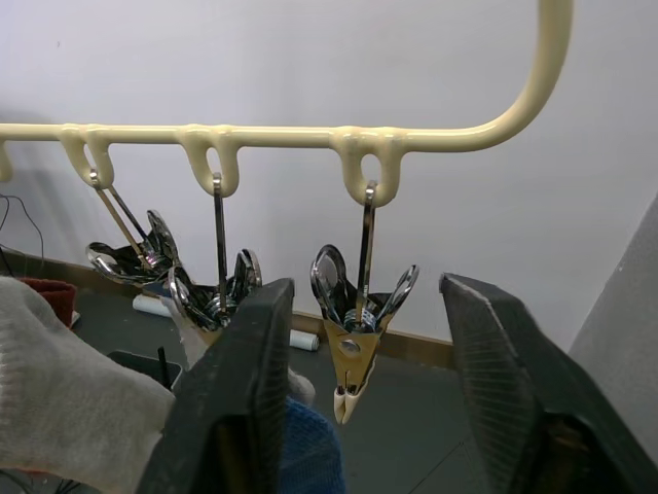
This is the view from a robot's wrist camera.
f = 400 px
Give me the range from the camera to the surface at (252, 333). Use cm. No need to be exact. approx. 7 cm
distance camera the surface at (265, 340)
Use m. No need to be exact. approx. 0.07 m
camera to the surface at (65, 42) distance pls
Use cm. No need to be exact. approx. 84 cm
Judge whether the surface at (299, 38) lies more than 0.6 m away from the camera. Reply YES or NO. YES
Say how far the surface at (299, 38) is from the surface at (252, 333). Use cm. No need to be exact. approx. 79 cm
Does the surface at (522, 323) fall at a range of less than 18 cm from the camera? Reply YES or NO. YES
